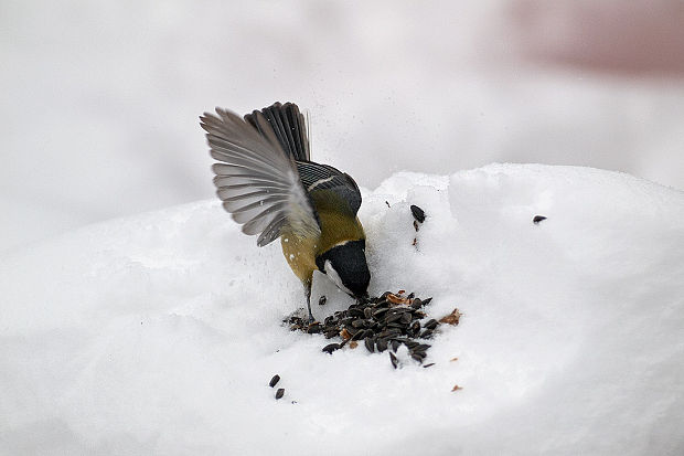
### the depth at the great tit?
About 464 mm

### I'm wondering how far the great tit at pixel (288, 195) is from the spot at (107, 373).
About 117 mm

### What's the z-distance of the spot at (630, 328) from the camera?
About 379 mm

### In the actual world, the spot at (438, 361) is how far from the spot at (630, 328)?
About 76 mm

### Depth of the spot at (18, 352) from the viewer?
About 432 mm

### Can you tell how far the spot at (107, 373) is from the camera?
About 412 mm

